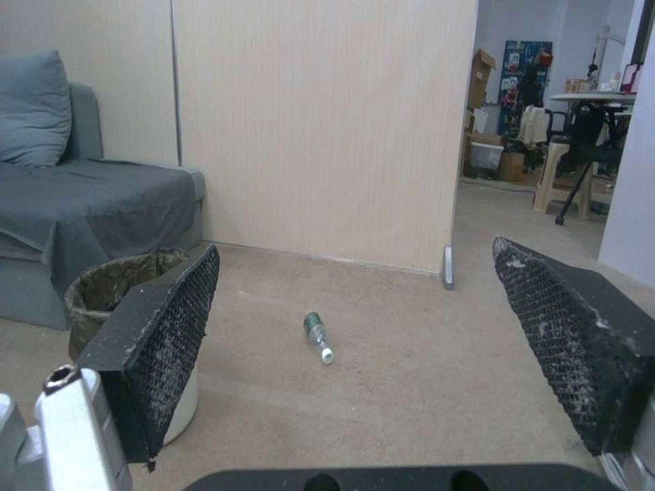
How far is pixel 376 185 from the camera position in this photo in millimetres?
1369

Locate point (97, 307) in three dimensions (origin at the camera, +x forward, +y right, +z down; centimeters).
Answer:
(67.6, -47.7, 9.3)

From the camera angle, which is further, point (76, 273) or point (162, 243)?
point (162, 243)

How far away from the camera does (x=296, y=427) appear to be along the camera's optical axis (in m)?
0.71

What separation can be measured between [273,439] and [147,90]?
4.419ft

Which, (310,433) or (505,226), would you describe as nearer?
(310,433)

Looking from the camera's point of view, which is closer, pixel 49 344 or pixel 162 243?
pixel 49 344

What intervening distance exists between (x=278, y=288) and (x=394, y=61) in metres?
0.77

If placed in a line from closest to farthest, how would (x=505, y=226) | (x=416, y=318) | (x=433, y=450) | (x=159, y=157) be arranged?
1. (x=433, y=450)
2. (x=416, y=318)
3. (x=159, y=157)
4. (x=505, y=226)

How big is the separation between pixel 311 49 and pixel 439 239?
0.77 m

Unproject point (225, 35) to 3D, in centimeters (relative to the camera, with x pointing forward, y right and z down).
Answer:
(135.0, -42.5, -65.0)

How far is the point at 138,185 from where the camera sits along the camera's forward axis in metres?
1.17

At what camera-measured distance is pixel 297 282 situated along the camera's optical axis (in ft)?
4.13

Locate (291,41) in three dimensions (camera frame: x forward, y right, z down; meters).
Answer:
(1.300, -0.148, -0.607)

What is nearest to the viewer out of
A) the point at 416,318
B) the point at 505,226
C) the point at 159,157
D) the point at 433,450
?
the point at 433,450

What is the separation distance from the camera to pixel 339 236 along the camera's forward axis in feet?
4.78

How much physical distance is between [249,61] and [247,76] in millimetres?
43

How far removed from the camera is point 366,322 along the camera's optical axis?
1.06 metres

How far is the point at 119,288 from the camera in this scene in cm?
72.5

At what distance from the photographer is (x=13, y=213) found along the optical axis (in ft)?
2.85

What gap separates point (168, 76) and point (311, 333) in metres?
1.12

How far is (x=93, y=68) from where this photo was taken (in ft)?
4.93

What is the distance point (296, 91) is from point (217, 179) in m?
0.48
